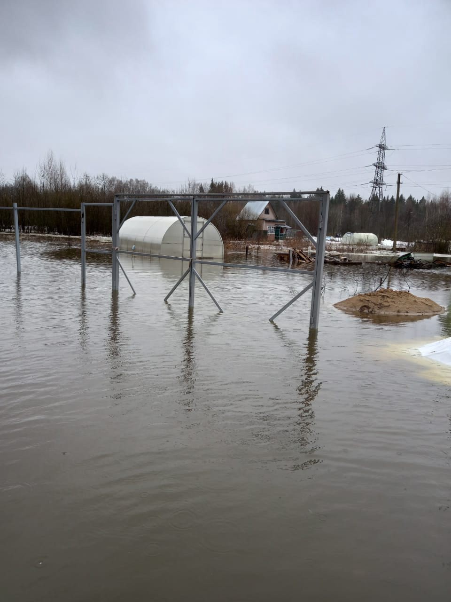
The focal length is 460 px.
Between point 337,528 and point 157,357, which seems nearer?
point 337,528

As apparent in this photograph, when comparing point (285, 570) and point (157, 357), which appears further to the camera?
point (157, 357)

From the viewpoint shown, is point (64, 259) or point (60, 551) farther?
point (64, 259)

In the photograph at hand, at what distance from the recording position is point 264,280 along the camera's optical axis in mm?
17156

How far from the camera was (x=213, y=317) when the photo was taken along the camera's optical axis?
9.48m

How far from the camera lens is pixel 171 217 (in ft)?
82.0

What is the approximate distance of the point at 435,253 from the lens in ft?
116

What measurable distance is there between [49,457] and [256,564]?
1843mm

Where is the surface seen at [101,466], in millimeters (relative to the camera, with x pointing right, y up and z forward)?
(-931, -1241, 3455)

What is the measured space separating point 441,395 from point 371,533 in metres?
3.04

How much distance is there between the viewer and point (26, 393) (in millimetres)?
4789

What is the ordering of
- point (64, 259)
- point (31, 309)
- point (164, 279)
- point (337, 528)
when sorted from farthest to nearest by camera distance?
point (64, 259) → point (164, 279) → point (31, 309) → point (337, 528)

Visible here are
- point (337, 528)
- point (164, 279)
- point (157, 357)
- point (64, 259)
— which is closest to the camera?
point (337, 528)

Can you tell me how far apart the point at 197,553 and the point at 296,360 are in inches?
166

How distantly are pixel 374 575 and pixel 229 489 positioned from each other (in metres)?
1.08

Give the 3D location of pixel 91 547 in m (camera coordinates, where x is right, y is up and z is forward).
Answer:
(-0.76, -1.40, 2.61)

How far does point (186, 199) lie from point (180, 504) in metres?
8.42

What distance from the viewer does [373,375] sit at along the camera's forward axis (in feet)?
20.0

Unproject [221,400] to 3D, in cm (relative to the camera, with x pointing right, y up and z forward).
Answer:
(-4, -106, 493)

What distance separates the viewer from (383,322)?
995 centimetres

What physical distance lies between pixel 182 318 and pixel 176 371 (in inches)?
135

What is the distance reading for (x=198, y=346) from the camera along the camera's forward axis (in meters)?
7.07

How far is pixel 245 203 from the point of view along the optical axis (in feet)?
172
